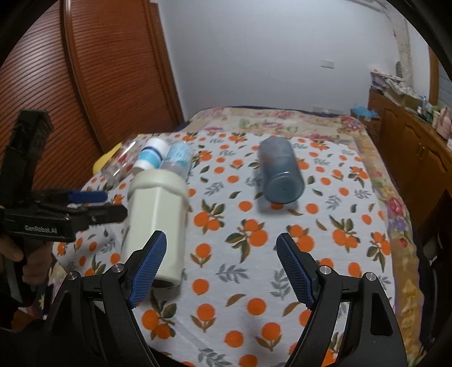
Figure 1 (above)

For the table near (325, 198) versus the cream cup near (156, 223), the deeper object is the table.
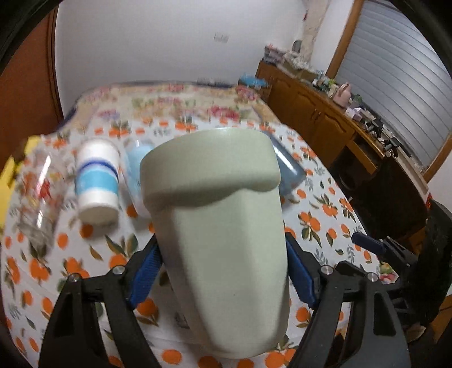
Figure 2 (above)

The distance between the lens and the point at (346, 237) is 260 millimeters.
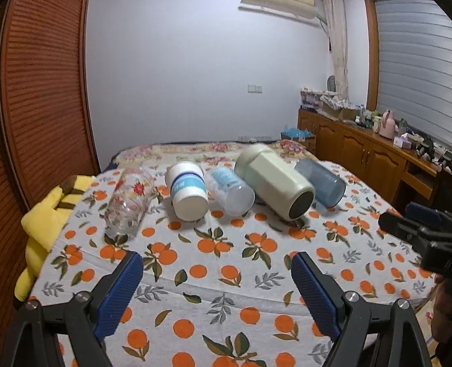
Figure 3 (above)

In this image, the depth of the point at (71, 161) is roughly 862 millimeters.
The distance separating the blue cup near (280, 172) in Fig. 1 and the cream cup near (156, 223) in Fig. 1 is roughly 167 millimeters.
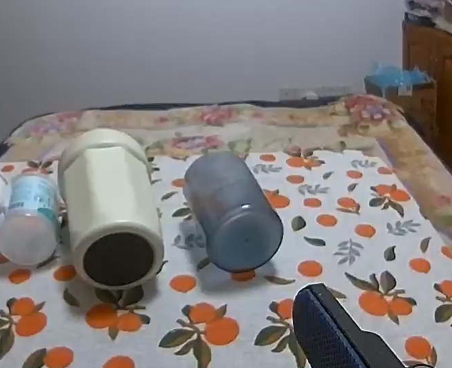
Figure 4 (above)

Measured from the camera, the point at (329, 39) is 2238 millimeters away.
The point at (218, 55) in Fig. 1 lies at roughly 1710 millimeters from the camera.
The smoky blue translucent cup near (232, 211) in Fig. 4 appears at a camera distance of 319 millimeters.
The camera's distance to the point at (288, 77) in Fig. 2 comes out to 1483 millimeters.
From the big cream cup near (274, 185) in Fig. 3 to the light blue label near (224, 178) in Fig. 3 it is 81 millimeters.
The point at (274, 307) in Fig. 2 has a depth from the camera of 79 millimeters.
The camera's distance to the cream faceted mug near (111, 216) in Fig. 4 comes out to 291 millimeters.
